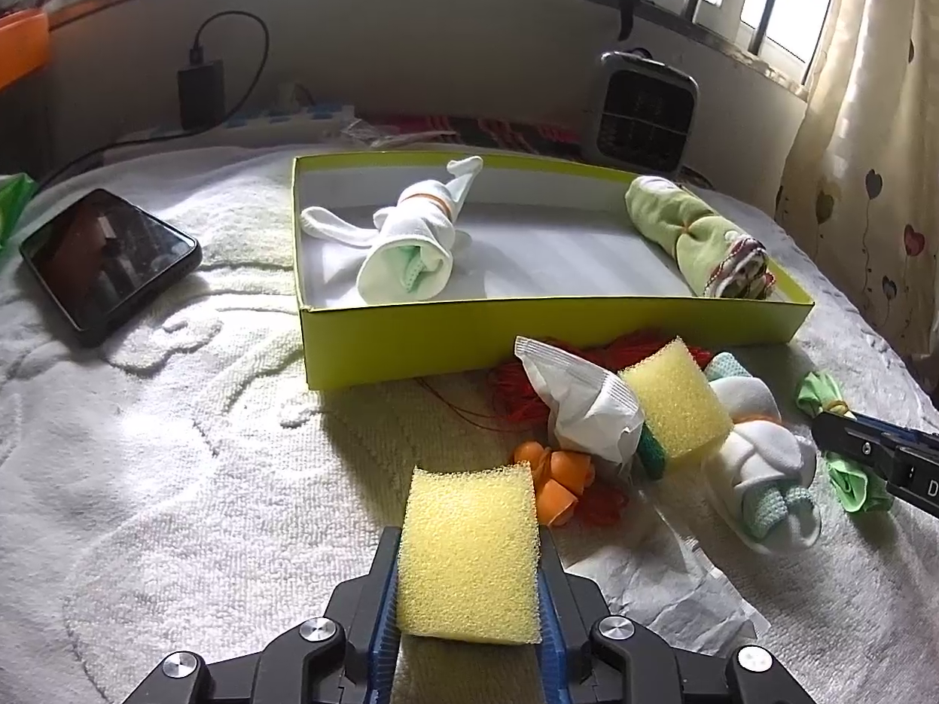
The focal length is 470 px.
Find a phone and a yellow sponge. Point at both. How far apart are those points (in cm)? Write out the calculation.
Phone: pixel (105, 257), depth ~ 17.8 cm
Yellow sponge: pixel (469, 539), depth ~ 10.5 cm
Difference across the image ~ 21.8 cm
Depth difference = 17.8 - 10.5 = 7.3 cm
Total distance = sqrt(difference across the image**2 + depth difference**2) = sqrt(21.8**2 + 7.3**2) = 23.0 cm
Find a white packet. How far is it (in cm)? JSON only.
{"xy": [595, 409], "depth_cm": 12.2}
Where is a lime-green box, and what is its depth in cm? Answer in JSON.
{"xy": [557, 263], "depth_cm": 23.0}
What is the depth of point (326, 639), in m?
0.074
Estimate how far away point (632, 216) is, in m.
0.271
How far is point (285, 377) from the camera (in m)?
0.165
